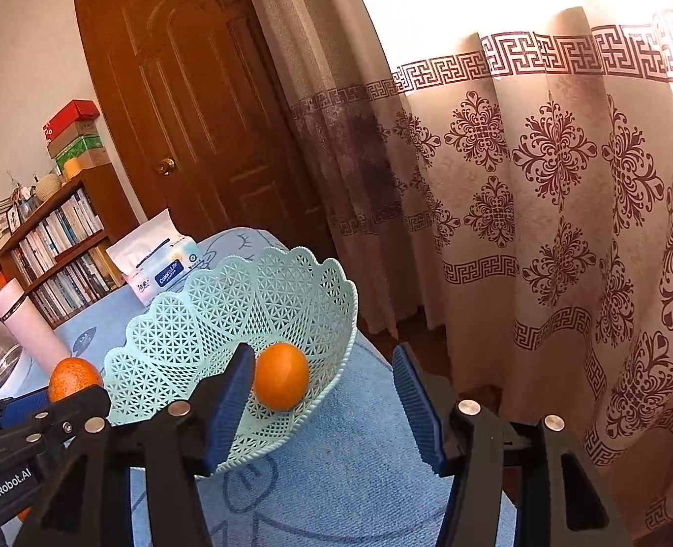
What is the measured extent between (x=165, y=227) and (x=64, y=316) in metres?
1.316

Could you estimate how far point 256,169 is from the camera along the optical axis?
119.1 cm

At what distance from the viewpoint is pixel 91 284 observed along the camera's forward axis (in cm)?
106.1

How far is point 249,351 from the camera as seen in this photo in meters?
0.114

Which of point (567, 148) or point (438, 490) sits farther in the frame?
point (567, 148)

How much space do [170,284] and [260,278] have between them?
231 mm

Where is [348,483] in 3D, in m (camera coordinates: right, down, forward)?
(0.008, 0.112, 0.134)

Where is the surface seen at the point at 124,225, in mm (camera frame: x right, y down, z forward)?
(-894, -206, 1039)

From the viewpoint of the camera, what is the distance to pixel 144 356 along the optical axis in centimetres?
22.1

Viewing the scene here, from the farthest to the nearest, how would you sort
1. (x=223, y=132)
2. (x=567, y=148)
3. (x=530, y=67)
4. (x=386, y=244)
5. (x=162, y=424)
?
1. (x=223, y=132)
2. (x=386, y=244)
3. (x=567, y=148)
4. (x=530, y=67)
5. (x=162, y=424)

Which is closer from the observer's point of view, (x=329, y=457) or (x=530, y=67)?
(x=329, y=457)

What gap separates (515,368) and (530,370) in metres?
0.029

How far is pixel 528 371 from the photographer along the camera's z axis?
0.429m

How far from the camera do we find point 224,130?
3.579 feet

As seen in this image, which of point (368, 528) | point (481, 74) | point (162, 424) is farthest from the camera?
point (481, 74)

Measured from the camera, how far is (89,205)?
919 mm

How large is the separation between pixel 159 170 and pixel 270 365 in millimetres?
1263

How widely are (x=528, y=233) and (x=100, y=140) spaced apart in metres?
1.525

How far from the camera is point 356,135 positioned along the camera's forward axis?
2.565 feet

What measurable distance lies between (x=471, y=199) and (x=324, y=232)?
35.32 inches

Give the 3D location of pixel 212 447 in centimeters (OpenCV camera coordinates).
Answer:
(-3.2, 4.7, 6.6)

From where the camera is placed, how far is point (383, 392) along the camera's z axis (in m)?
0.185
